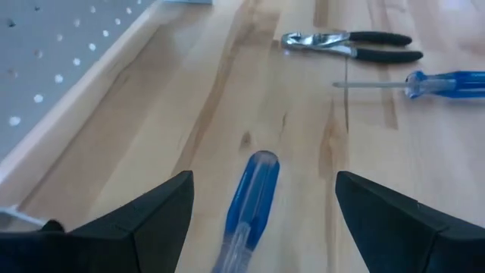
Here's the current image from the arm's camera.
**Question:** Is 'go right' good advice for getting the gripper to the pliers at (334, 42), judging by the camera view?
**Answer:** Yes.

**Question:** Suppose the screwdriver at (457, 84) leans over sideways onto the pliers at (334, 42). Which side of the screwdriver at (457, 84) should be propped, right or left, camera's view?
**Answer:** Left.

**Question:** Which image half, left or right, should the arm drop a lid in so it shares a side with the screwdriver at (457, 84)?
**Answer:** Right.

